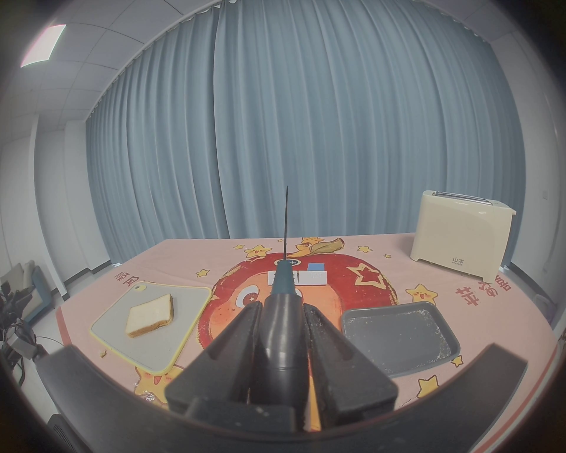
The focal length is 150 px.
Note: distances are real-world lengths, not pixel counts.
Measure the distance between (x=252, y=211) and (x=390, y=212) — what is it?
3.107 feet

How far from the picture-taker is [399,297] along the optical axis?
0.698ft

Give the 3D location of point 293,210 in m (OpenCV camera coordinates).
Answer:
(0.071, -0.104, 1.012)

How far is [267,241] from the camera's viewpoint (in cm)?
51.7

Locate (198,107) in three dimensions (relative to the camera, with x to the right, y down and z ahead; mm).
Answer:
(-618, -869, 859)

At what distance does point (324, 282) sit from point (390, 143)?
0.982m

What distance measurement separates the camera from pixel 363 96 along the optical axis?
26.99 inches

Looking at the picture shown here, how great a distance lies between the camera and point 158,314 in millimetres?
203

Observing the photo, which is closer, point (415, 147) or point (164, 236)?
point (415, 147)

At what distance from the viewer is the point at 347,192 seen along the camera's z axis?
89.4cm

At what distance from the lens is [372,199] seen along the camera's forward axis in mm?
875

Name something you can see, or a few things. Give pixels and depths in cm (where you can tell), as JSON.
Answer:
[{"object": "plate", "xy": [400, 339], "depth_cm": 14.0}, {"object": "toaster", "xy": [462, 232]}]

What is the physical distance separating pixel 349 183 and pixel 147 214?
74.31 inches

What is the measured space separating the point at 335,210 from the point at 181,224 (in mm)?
1301

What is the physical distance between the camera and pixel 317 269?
0.337 m

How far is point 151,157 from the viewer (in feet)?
3.508

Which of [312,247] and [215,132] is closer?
[312,247]
